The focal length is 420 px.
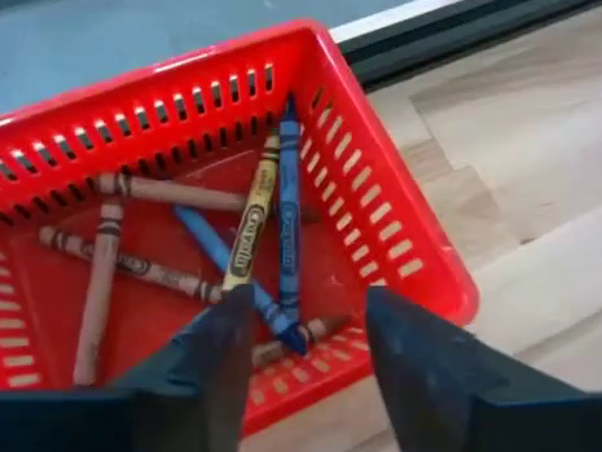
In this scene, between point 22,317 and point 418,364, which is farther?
point 22,317

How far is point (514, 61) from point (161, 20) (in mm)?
187

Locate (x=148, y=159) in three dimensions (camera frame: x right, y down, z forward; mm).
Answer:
(-62, -27, 166)

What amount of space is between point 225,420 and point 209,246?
0.342ft

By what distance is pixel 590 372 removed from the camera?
182 millimetres

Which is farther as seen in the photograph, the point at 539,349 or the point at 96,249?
the point at 539,349

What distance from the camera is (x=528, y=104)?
22.0 cm

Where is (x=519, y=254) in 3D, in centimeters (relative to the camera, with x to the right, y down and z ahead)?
(9.8, 1.3, 19.5)

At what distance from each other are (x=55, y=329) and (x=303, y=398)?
108 mm

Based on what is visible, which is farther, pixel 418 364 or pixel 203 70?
pixel 203 70

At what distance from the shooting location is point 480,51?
226 millimetres

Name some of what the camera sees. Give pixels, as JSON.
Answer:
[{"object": "red plastic mesh bin", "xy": [386, 188]}]

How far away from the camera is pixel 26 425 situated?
1.32 inches

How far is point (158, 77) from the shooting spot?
0.136m

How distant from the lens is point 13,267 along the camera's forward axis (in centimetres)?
16.1

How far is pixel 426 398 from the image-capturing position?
0.244 ft

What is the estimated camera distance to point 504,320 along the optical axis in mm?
184

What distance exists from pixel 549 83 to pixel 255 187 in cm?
16.9
